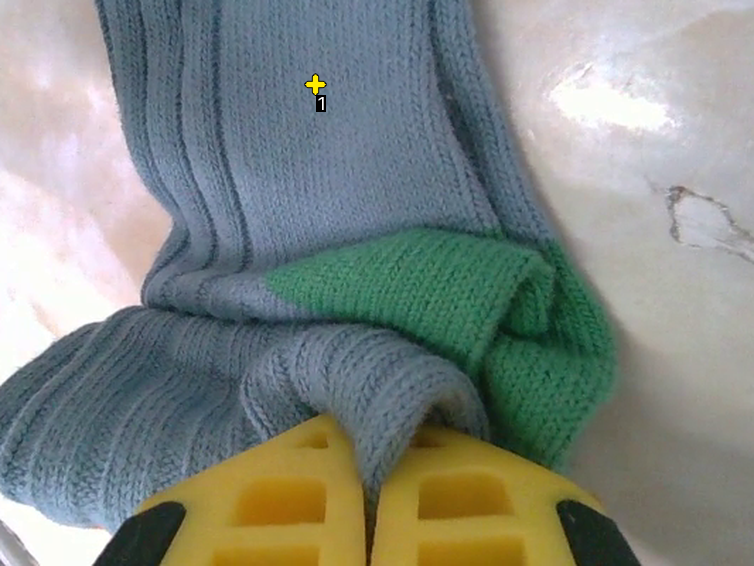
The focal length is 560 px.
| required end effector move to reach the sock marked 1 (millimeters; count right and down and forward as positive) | [-8, -54, 29] |
